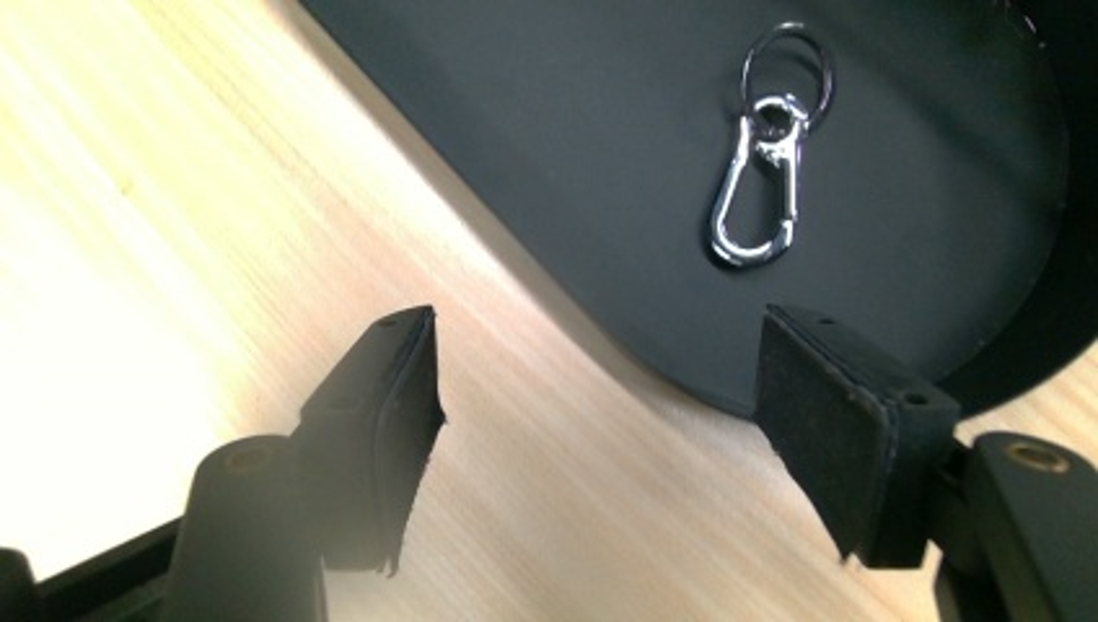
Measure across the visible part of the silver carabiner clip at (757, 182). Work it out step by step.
Actual size ≈ 4.9 cm
Opposite edges: (749, 264), (766, 97)
Apparent size = √((766 − 749)² + (264 − 97)²) = 168 px
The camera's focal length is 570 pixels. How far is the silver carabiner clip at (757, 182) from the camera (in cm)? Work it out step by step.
Distance from the camera = focal length × actual size / apparent size = 570 × 4.9 / 168 = 16.6 cm
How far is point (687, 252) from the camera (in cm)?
16.1
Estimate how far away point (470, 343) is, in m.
0.162
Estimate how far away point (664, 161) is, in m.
0.163
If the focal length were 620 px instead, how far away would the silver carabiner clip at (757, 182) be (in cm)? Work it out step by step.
Distance from the camera = focal length × actual size / apparent size = 620 × 4.9 / 168 = 18.1 cm
